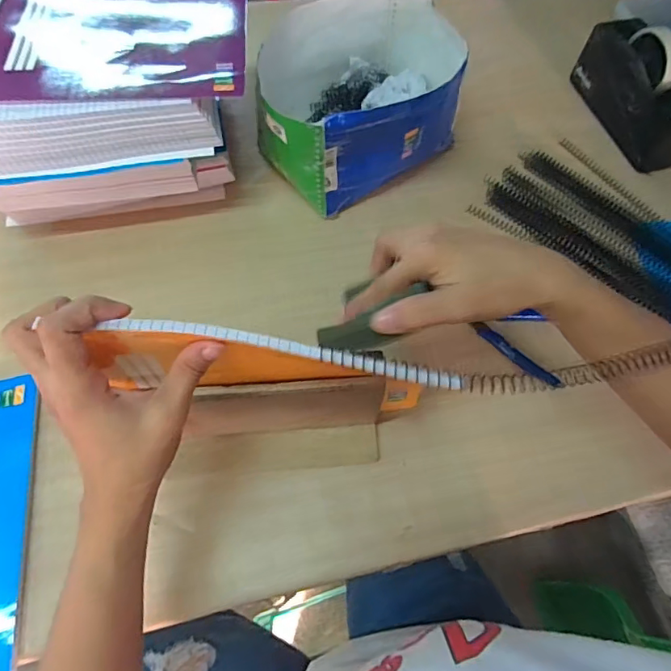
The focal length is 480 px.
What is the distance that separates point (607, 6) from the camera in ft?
2.888

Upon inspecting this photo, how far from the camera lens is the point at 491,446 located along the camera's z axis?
506 mm

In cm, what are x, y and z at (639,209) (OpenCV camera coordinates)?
(41.2, -17.1, 60.8)

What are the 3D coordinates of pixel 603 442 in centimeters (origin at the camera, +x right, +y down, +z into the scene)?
(26.9, 10.4, 47.4)

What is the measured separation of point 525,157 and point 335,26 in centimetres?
31.4

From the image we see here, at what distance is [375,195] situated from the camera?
616 mm

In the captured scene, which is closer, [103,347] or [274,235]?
[103,347]

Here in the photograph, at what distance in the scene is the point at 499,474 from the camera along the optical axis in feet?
1.637

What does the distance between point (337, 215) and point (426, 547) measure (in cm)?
38.8

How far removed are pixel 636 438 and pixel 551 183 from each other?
0.350 metres

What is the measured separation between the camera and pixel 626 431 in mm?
461

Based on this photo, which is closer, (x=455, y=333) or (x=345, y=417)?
(x=345, y=417)

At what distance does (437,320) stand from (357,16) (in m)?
0.513

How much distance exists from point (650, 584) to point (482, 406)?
1105 millimetres

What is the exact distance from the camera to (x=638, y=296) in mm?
552

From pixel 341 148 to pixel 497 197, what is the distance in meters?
0.237

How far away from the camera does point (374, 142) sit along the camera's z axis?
1.675ft

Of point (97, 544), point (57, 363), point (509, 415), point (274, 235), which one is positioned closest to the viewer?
point (57, 363)

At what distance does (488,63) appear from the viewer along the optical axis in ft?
2.252

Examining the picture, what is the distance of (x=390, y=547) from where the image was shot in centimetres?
45.3

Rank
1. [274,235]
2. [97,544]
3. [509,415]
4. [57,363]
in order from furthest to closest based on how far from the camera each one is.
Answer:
[274,235], [509,415], [97,544], [57,363]

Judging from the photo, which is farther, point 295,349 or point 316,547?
point 316,547

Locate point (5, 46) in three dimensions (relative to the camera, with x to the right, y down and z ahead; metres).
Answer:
(-0.337, -0.298, 0.485)
